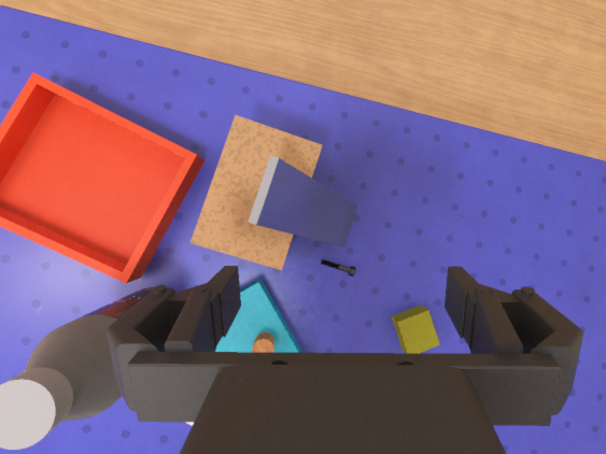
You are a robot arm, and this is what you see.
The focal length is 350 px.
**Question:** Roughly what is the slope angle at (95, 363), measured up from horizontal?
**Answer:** 65 deg

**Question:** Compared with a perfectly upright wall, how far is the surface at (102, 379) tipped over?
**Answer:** 25 deg

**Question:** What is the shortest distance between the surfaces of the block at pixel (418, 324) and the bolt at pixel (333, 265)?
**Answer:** 0.05 meters

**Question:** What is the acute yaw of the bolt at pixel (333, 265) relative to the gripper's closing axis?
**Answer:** 18 deg

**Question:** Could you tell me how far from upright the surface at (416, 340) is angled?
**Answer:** 90 deg

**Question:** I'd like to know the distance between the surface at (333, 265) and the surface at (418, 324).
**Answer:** 0.09 meters

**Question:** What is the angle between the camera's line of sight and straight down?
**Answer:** 2 deg

